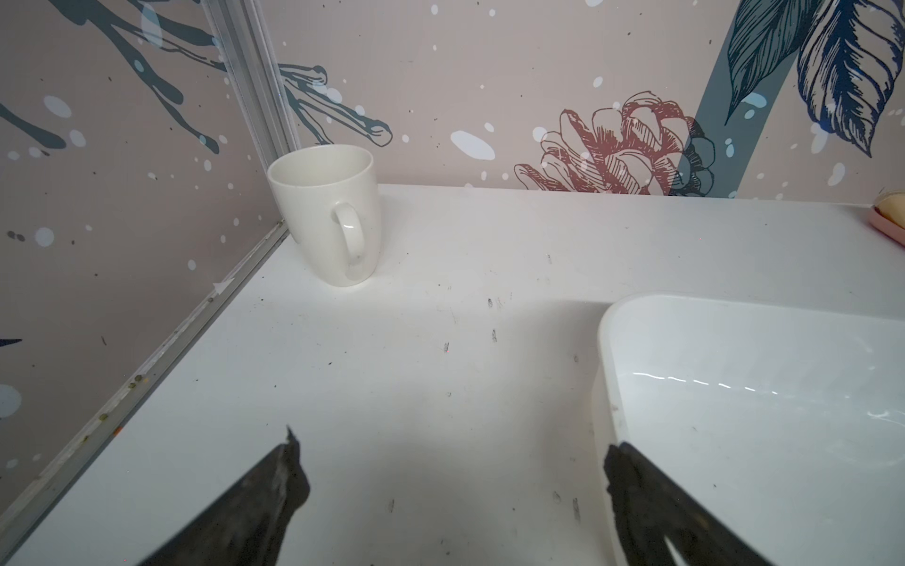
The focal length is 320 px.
**Express the location of the mug relative to the camera as a 3D vector in inches, with the axes being x right, y down, z forward.**
[-3.8, -1.2, 9.8]

